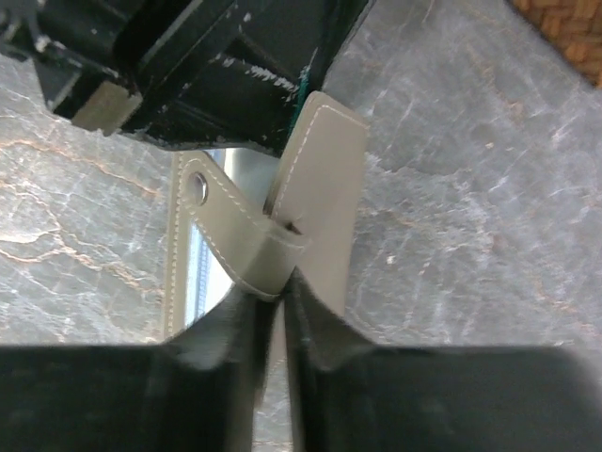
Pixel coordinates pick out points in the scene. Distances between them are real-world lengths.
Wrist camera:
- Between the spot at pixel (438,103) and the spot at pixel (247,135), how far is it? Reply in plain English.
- Measured point to point, the spot at pixel (247,135) and the spot at pixel (438,103) are 0.117 meters apart.
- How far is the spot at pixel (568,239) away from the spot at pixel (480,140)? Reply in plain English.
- Measured in 3D, the distance from the spot at pixel (568,239) to the spot at pixel (480,140) is 0.078 meters.
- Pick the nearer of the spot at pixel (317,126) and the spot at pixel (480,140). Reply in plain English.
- Of the spot at pixel (317,126) and the spot at pixel (480,140), the lower depth value goes to the spot at pixel (317,126).
